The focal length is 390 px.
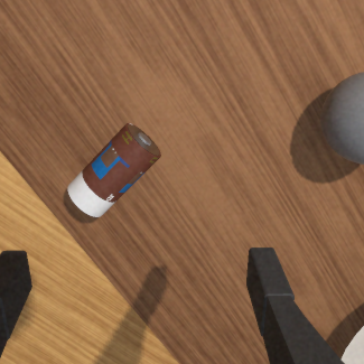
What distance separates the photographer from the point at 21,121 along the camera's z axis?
0.716ft

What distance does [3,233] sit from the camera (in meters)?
0.250

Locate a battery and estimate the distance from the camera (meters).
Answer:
(113, 170), 0.206 meters

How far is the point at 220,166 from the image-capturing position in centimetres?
23.5

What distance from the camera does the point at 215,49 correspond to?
0.677ft

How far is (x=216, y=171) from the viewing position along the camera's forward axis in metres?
0.236

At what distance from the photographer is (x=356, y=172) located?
0.240m

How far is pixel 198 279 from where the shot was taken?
0.269 meters
